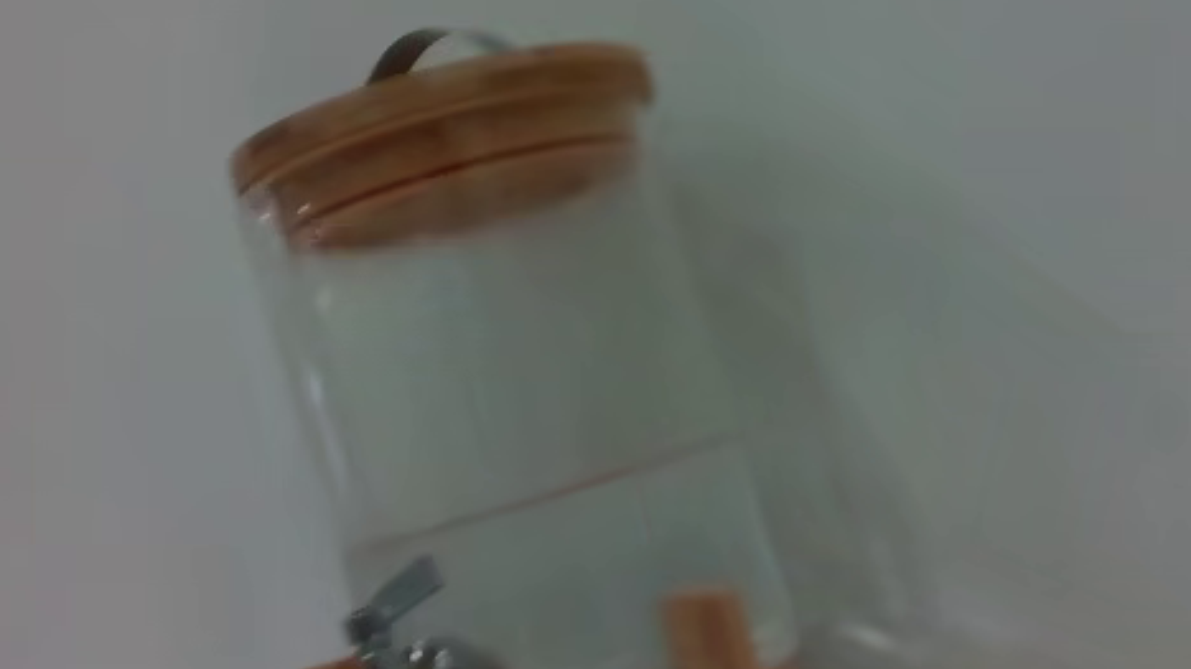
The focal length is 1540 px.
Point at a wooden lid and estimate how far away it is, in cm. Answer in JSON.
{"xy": [479, 138], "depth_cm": 48.8}
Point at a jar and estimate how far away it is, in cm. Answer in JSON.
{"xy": [515, 405], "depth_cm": 49.1}
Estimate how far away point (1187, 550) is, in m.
0.549
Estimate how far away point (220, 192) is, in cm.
75.2
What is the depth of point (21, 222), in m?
0.824
